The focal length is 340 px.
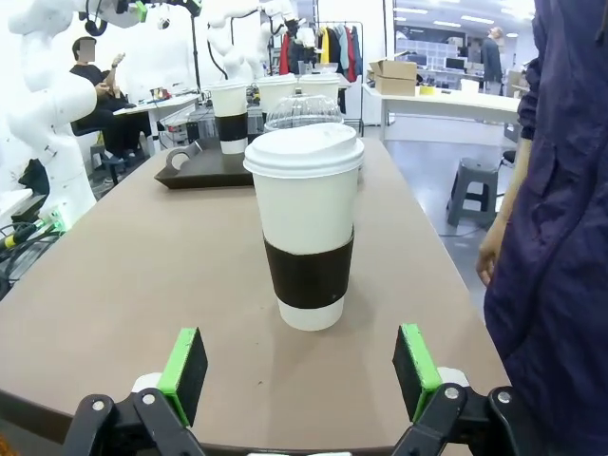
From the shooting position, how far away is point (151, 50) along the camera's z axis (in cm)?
216.1

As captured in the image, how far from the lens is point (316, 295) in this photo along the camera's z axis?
278mm

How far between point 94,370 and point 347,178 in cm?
27.6

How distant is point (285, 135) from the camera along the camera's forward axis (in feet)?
0.831

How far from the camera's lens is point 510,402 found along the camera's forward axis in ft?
0.263

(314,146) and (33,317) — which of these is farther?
(33,317)

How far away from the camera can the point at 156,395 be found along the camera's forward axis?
0.294ft

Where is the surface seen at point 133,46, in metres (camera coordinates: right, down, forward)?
(-1.332, -1.484, 2.155)

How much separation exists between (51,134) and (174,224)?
0.509m

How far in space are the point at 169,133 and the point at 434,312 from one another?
2939 millimetres

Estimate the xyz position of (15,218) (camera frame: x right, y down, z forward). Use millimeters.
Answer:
(-894, -58, 793)

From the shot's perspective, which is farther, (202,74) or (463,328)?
(202,74)

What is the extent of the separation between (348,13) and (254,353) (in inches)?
187.60

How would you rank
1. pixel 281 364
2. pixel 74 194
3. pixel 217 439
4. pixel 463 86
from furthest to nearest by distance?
pixel 463 86
pixel 74 194
pixel 281 364
pixel 217 439

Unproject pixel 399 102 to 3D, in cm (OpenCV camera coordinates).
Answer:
(49.8, -70.8, 167.0)

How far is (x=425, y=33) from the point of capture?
14.468ft

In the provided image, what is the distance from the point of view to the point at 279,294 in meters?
0.298

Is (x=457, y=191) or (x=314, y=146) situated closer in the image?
(x=314, y=146)

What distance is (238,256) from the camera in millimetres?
415

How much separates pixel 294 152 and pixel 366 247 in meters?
0.231

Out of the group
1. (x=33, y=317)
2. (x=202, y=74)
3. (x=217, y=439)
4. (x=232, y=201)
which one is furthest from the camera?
(x=202, y=74)

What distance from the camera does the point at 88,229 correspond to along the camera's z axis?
499 millimetres

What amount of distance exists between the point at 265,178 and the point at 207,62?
2.594 m
